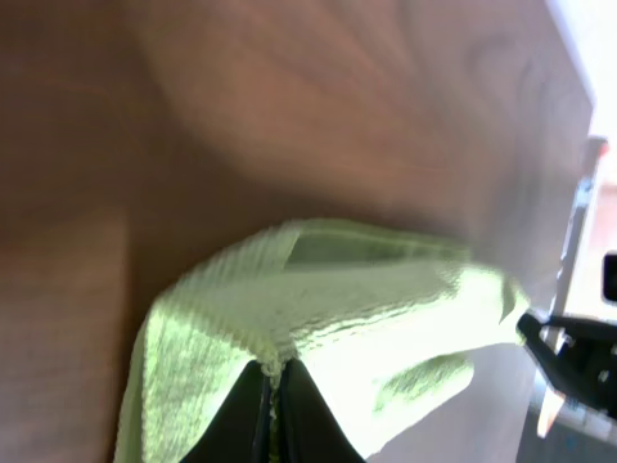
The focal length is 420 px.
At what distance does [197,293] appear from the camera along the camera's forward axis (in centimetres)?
13.0

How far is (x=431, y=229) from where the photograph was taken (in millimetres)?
289

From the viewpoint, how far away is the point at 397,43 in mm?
210

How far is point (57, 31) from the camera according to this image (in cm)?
9.0

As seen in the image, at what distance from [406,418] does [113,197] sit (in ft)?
0.743

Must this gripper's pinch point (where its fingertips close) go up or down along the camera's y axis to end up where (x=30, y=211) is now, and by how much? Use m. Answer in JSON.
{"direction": "up", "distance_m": 0.039}

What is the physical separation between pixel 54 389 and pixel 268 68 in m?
0.118

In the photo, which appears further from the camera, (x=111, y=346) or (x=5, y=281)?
(x=111, y=346)

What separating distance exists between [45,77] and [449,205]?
270mm

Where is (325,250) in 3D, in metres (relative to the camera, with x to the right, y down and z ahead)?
(0.007, 0.008, 0.186)

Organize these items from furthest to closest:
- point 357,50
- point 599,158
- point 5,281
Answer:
point 599,158 → point 357,50 → point 5,281

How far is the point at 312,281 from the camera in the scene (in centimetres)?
16.4

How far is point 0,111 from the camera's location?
84 mm

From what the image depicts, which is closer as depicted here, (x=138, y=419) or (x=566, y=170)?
(x=138, y=419)

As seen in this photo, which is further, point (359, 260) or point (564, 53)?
point (564, 53)

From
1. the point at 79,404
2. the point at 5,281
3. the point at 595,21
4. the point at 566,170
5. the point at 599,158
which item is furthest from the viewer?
the point at 599,158

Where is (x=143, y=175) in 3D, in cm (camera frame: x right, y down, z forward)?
(-4.7, -1.6, 11.4)

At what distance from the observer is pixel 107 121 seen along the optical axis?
0.339ft

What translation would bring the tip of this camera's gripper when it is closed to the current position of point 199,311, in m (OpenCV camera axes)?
(-0.023, -0.010, 0.027)

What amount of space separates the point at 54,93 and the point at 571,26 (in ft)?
1.957

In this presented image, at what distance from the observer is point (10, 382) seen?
0.096 metres

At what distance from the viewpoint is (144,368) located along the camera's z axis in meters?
0.119

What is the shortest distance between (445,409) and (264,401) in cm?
34.7

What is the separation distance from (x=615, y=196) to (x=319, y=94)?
5.481ft

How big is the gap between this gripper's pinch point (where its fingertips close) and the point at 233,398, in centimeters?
2.4

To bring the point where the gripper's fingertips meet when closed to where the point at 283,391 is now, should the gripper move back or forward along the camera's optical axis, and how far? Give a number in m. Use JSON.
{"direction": "back", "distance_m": 0.018}

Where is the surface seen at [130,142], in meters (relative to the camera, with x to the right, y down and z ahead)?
(-0.048, -0.024, 0.109)
